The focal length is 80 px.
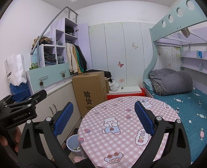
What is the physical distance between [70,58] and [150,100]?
1258 mm

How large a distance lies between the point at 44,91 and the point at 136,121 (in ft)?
1.357

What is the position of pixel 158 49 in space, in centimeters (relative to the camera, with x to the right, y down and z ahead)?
(123.8, -73.7, 135.8)

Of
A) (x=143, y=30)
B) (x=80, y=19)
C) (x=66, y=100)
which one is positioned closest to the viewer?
(x=66, y=100)

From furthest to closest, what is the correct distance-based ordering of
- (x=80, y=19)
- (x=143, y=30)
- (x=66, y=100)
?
(x=80, y=19)
(x=143, y=30)
(x=66, y=100)

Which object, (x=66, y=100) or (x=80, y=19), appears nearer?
(x=66, y=100)

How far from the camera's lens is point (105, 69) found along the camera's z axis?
5.727ft

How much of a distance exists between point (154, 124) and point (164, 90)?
4.064ft

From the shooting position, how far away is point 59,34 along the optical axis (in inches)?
42.20

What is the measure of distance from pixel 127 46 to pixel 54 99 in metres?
1.600

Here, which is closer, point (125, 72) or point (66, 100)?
point (66, 100)

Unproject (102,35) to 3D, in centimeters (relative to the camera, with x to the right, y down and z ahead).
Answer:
(-1.4, -105.2, 151.9)

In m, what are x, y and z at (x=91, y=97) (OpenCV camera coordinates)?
(-0.173, 0.194, 1.184)

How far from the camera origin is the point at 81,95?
120.8 cm

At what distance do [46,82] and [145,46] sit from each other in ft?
6.195

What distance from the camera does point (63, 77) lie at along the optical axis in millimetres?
1119

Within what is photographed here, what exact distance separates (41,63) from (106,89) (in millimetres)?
1187

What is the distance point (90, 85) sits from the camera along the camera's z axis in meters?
1.122

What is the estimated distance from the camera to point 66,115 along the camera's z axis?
0.089m

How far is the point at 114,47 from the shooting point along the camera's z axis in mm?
1565

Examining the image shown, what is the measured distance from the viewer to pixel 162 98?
0.940m

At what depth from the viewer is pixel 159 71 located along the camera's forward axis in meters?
1.334

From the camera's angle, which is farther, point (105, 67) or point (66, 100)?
point (105, 67)
